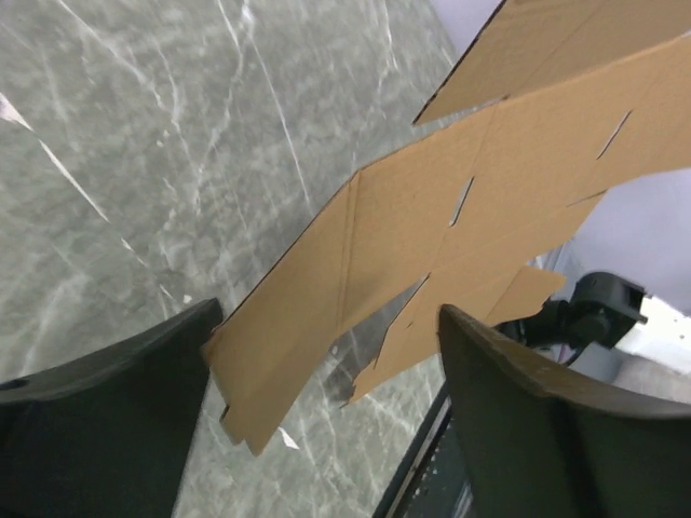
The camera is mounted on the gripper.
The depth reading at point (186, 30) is 14.0 inches.
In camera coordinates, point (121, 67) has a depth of 12.4 inches.
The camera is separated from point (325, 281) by 6.3 inches.
